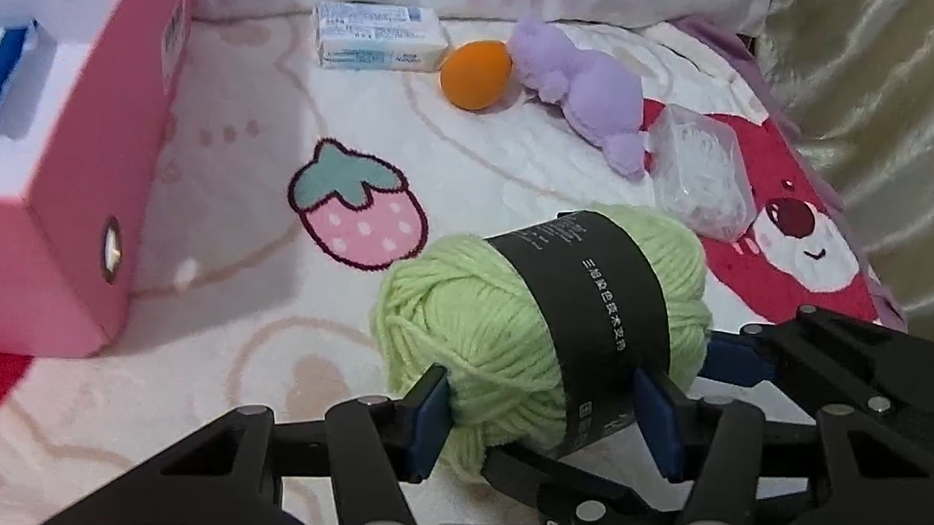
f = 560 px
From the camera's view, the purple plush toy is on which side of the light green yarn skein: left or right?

right

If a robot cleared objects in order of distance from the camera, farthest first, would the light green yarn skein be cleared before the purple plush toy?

no

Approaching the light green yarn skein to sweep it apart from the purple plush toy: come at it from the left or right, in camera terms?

right

